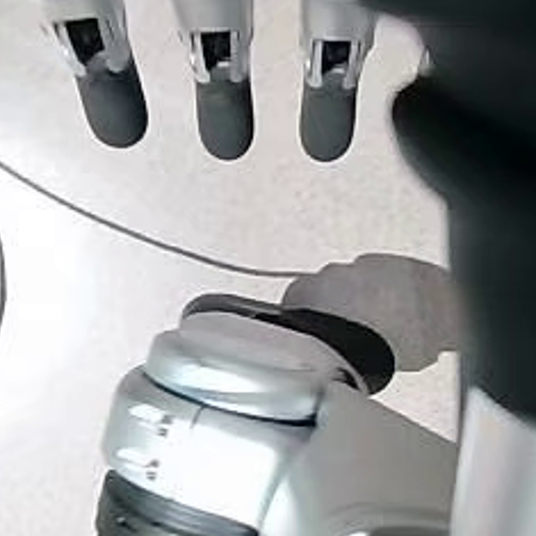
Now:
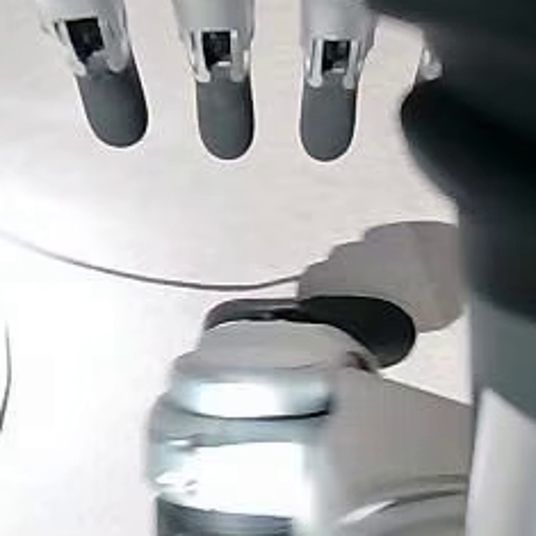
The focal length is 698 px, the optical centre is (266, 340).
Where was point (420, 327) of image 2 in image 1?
[401, 364]
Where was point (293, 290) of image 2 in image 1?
[280, 293]
